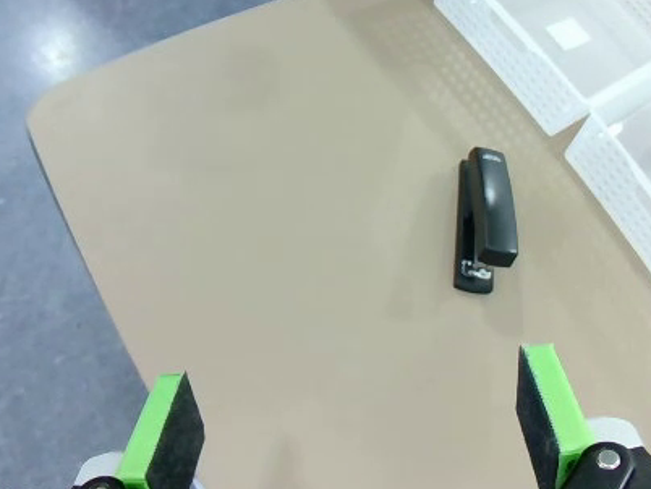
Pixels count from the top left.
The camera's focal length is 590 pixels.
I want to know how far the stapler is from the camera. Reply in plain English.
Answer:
428mm.
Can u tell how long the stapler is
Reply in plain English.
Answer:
I'd say 119mm.
